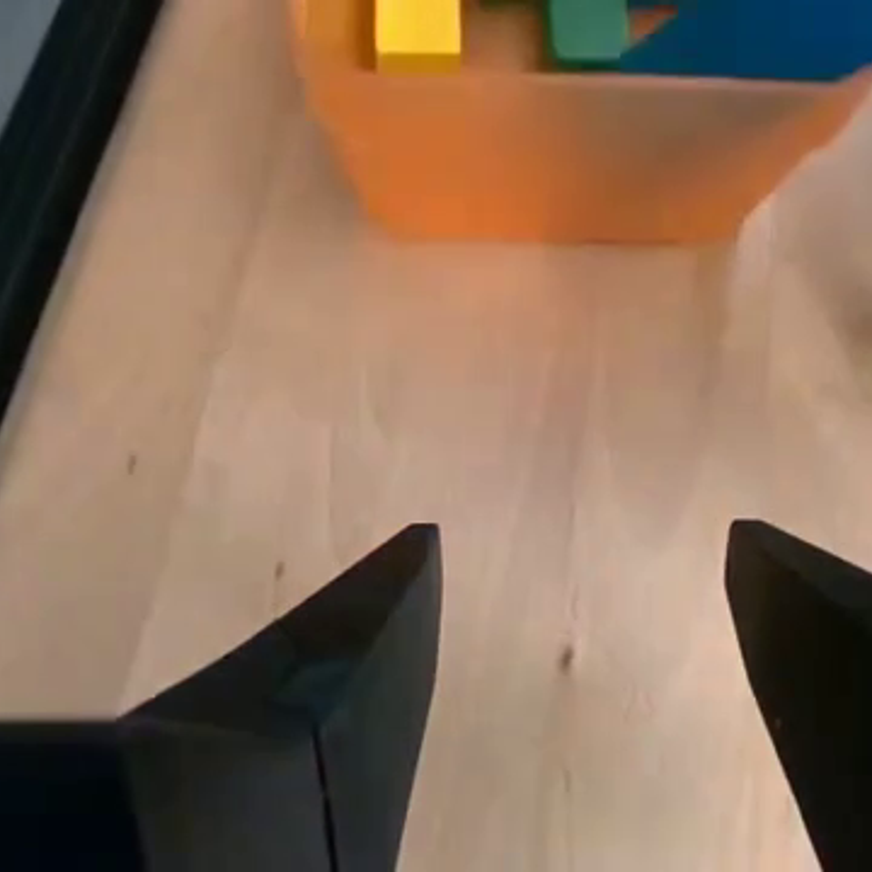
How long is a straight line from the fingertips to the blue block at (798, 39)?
The gap is 0.120 m.
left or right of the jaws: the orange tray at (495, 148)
Looks like left.
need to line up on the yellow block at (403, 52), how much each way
Correction is 0.032 m to the left and 0.073 m up.
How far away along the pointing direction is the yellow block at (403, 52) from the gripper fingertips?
0.088 m in the pointing direction.
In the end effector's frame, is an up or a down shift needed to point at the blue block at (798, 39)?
In gripper coordinates, the vertical direction toward the blue block at (798, 39) is up.
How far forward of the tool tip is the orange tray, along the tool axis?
0.091 m in the pointing direction.
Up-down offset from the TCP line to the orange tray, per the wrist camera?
Looks like 0.054 m up.
